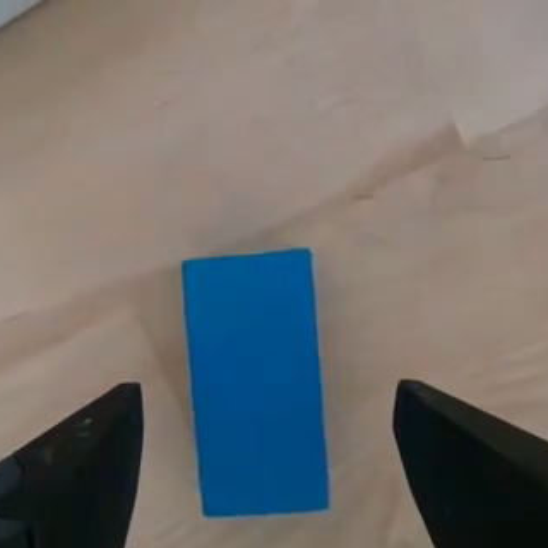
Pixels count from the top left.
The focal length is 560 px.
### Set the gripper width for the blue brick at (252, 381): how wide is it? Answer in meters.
~0.028 m

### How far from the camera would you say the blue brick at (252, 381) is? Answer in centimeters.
~12.1 cm

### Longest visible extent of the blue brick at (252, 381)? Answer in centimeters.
~5.7 cm

